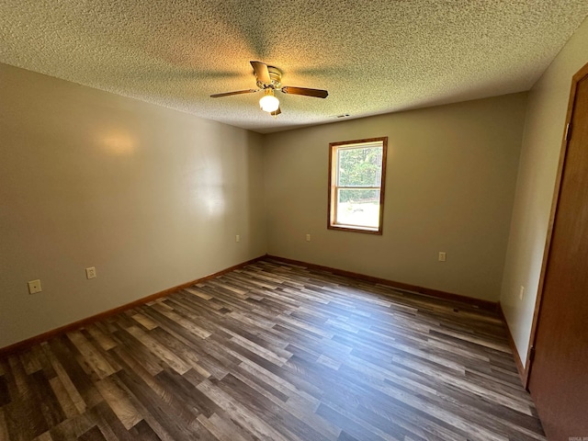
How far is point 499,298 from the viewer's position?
2.60 m

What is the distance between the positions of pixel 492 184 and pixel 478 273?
1.04 m

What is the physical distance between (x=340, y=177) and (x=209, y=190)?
205 centimetres

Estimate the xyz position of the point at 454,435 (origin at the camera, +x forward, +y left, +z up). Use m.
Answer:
(1.27, -0.89, -1.20)

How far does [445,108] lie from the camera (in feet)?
8.91

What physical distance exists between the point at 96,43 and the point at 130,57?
205 mm

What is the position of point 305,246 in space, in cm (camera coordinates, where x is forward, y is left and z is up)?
(405, -20, -46)

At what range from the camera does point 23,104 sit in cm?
190

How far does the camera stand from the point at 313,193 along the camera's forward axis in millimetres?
3830

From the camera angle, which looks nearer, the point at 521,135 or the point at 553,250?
the point at 553,250

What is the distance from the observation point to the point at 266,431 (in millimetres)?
1307

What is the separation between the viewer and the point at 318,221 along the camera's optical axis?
3.84 metres

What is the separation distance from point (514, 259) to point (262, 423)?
2.59 m

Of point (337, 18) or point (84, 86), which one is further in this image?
point (84, 86)

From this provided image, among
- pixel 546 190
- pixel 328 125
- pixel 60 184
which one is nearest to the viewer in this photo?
pixel 546 190

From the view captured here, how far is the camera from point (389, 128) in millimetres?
3070

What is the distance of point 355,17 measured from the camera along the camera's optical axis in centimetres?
129

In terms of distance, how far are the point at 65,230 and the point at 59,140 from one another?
2.73 feet

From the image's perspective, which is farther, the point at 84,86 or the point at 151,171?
the point at 151,171

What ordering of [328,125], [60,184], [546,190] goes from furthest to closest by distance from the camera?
[328,125]
[60,184]
[546,190]

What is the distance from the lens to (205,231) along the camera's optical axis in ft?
11.4

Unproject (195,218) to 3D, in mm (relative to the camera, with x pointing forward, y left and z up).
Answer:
(3312, 1429, 33)

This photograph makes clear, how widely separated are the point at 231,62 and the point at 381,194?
2390mm
